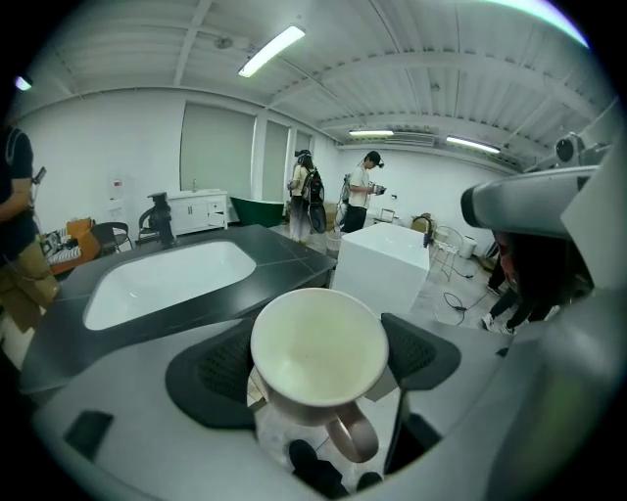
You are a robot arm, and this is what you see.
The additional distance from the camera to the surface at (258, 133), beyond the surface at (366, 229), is 1.1 meters.
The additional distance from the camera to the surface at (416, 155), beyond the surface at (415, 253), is 2.4 meters.
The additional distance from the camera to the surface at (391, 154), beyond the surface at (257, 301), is 3.7 meters.
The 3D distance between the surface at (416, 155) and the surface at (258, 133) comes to 4.4 meters.
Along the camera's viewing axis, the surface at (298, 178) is 2.0 meters out.
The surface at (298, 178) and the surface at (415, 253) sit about 1.8 meters from each other.
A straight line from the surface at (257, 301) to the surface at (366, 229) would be 1.6 meters long.
